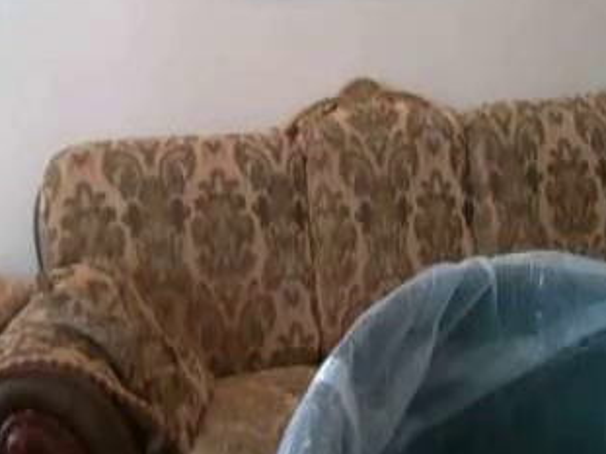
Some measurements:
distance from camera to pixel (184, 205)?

approximately 70.8 in

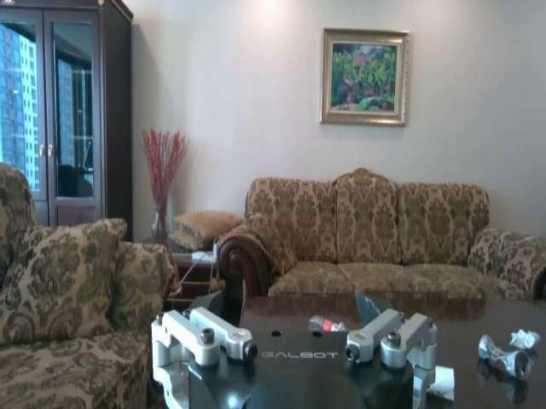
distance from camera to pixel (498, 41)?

approximately 103.6 in

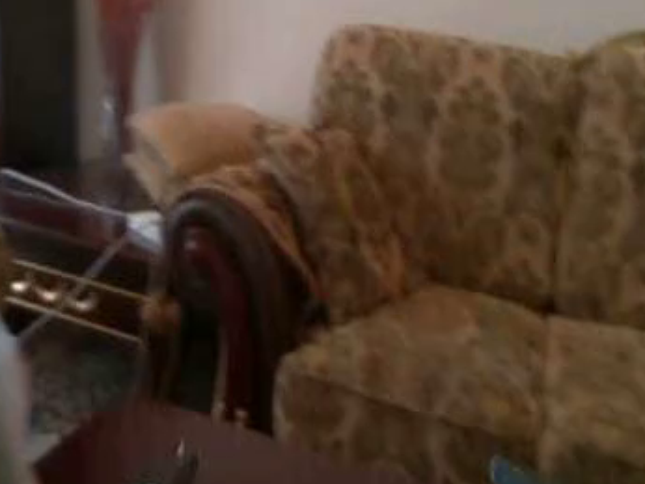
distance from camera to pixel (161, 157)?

approximately 71.2 in

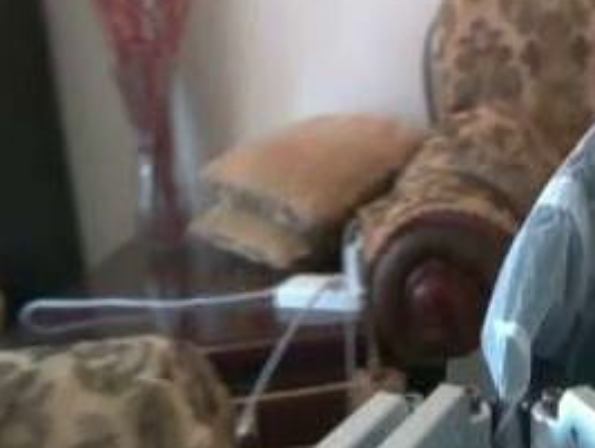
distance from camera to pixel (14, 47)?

approximately 88.0 in

